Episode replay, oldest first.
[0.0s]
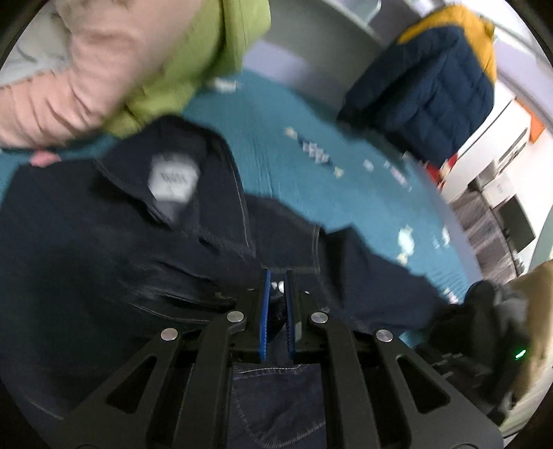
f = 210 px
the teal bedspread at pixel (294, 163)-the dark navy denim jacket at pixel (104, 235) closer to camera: The dark navy denim jacket
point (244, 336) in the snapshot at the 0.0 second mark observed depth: 6.9 cm
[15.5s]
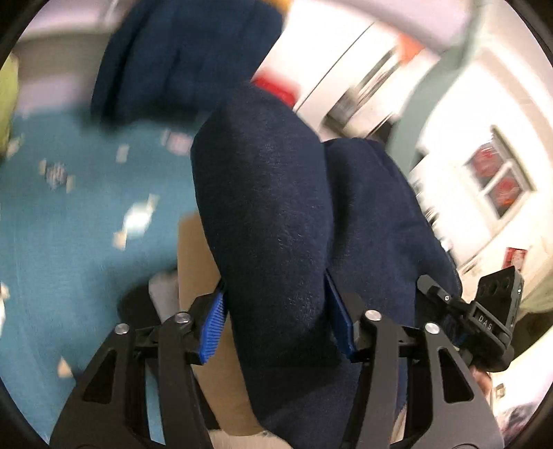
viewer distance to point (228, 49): 50.7 cm
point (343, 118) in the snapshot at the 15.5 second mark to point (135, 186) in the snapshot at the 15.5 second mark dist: 185.6 cm
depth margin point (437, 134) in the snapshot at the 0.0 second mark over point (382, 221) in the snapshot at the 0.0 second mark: 18.7 cm
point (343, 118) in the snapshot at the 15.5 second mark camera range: 177.1 cm
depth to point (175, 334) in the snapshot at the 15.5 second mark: 6.4 cm
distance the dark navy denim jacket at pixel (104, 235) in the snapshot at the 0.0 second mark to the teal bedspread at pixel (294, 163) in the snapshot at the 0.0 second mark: 30.4 cm
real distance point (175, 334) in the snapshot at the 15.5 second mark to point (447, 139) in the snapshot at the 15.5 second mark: 230.6 cm
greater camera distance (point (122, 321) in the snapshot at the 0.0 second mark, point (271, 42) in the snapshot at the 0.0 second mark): Point (271, 42) in the snapshot at the 0.0 second mark
